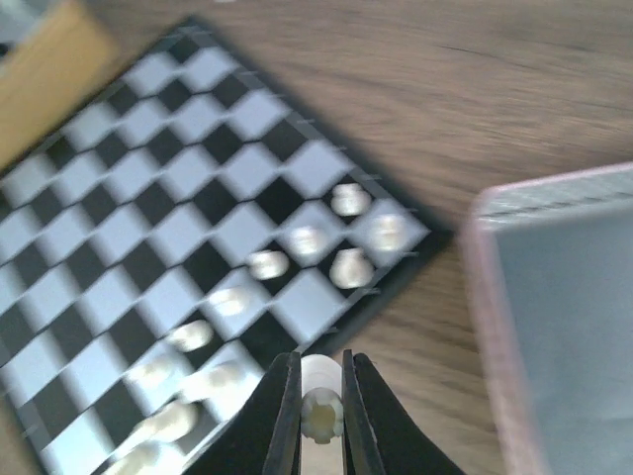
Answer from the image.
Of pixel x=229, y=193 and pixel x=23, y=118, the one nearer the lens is pixel x=229, y=193.
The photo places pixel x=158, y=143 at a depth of 28.3 centimetres.
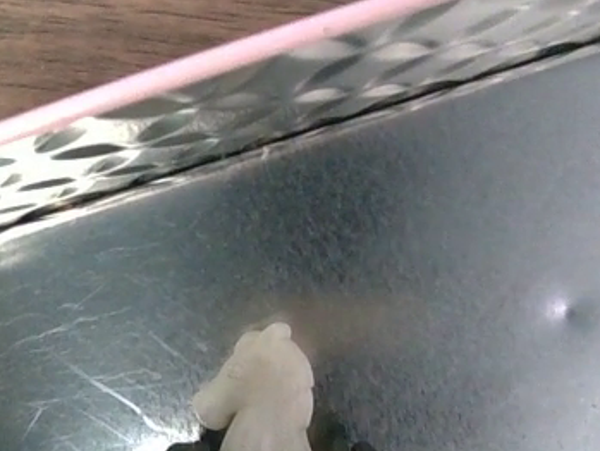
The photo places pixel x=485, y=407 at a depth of 9.9 centimetres.
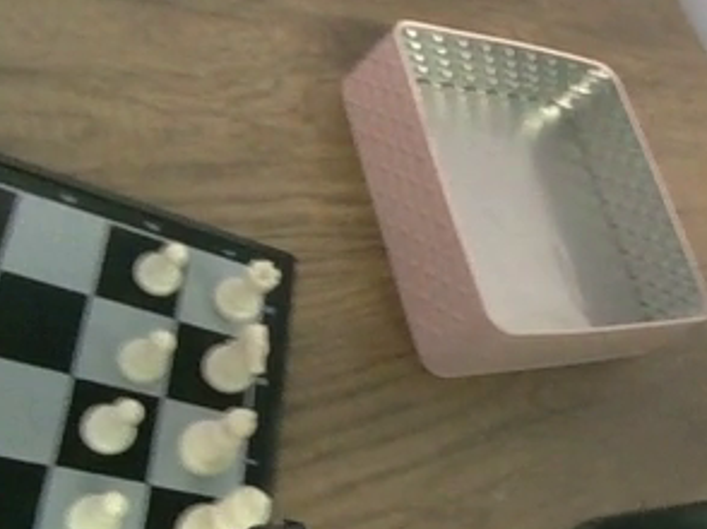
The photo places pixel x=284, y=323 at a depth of 39.4 centimetres.
